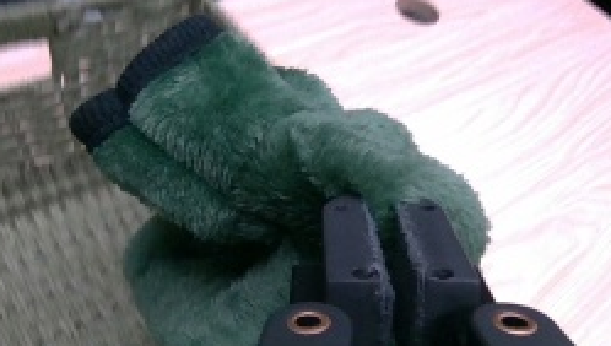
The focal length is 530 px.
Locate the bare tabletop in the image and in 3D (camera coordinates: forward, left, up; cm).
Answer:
(570,155), at (47.3, -24.1, 1.6)

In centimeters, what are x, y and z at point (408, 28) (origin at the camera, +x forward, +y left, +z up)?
(55.2, -10.6, 14.8)

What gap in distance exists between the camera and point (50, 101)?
32.9 cm

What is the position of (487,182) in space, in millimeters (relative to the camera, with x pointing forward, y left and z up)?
(431, -149, -8)

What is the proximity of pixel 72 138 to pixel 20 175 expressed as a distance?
0.039 meters

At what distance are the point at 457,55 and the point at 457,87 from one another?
2.00 inches

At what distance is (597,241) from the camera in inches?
16.22

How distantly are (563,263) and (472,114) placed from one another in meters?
0.159

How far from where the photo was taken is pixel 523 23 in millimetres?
605

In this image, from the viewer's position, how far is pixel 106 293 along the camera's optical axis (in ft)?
1.021

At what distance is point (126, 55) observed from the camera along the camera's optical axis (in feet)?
1.092

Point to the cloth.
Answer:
(278, 173)

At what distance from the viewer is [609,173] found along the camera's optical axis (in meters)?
0.469

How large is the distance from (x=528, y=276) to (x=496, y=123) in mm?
159

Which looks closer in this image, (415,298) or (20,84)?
(415,298)

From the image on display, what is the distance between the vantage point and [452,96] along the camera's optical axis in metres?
0.493

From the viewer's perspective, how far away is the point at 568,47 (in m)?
0.591

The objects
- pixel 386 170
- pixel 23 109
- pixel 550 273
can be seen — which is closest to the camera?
pixel 386 170
